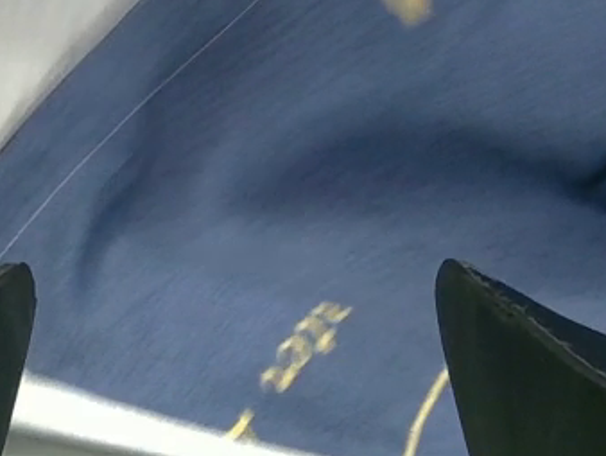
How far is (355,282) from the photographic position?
254mm

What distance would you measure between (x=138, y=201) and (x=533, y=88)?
0.420ft

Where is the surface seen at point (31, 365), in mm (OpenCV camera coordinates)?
(-97, 49, 243)

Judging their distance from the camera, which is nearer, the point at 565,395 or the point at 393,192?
the point at 565,395

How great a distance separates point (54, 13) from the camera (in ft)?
0.583

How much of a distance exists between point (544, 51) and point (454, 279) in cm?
10.7

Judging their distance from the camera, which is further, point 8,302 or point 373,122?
point 373,122

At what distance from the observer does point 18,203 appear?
20.6 centimetres

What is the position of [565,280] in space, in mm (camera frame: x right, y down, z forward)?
(98, 19, 276)

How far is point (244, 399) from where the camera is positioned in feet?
0.908

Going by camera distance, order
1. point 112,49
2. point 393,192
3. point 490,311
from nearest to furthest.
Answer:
point 490,311, point 112,49, point 393,192

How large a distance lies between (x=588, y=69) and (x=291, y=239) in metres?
0.108

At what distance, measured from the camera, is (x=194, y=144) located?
20.9cm

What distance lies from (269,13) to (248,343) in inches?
4.86

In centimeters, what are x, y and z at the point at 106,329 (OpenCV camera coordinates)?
(-6.9, 3.5, 24.2)

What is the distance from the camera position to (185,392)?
267 millimetres

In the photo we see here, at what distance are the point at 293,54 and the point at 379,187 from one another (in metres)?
0.056

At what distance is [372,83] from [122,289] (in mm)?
106

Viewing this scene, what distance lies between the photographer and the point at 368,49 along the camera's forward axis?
20.5 centimetres

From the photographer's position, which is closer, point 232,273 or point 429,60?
point 429,60

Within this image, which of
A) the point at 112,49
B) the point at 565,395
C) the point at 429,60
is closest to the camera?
the point at 565,395

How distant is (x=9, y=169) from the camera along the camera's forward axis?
0.652 ft

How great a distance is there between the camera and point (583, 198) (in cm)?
25.5
